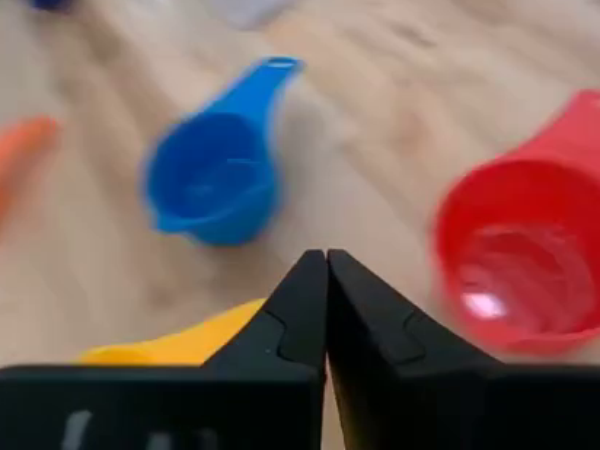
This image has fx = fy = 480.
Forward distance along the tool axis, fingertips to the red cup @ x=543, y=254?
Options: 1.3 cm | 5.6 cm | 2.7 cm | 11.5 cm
11.5 cm

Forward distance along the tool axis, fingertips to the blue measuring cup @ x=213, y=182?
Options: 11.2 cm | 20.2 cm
20.2 cm

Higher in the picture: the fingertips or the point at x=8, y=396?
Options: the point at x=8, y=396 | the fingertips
the fingertips

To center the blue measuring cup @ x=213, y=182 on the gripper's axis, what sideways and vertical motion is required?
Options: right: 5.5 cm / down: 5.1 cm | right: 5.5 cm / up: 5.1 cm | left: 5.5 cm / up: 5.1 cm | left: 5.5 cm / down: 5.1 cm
left: 5.5 cm / down: 5.1 cm

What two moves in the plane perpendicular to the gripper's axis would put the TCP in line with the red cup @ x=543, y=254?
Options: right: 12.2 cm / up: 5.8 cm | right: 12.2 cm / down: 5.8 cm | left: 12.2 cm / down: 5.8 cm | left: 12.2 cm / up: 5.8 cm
right: 12.2 cm / down: 5.8 cm

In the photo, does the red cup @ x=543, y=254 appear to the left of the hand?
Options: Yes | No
No

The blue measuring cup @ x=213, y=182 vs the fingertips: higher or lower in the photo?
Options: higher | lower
higher

